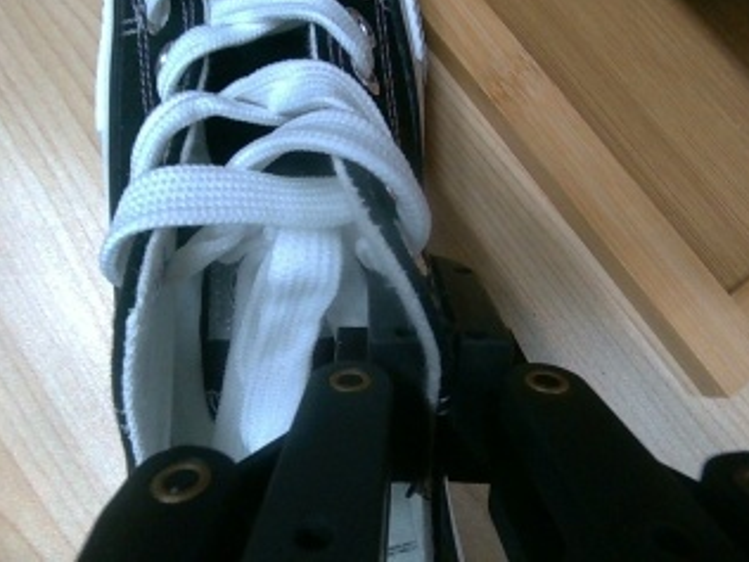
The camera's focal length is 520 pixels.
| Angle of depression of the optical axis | 79 deg |
